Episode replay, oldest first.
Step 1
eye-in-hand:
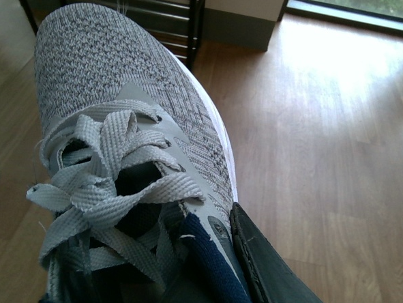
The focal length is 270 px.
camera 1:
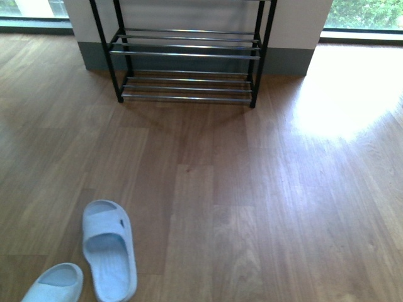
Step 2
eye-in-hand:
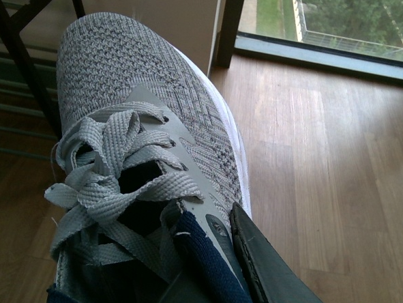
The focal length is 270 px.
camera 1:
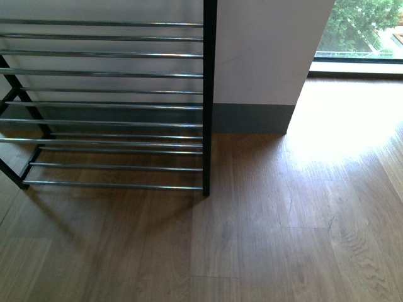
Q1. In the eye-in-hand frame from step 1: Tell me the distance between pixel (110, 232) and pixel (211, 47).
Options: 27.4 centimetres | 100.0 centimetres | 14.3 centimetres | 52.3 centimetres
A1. 100.0 centimetres

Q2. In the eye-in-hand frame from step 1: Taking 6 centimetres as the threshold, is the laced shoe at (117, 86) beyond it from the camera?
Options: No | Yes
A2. Yes

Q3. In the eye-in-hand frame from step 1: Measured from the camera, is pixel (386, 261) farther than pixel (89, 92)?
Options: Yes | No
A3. Yes

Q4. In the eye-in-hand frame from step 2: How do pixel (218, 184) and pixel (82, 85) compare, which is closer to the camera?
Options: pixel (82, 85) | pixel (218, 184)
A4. pixel (218, 184)

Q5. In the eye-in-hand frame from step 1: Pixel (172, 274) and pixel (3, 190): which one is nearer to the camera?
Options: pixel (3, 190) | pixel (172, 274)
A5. pixel (172, 274)

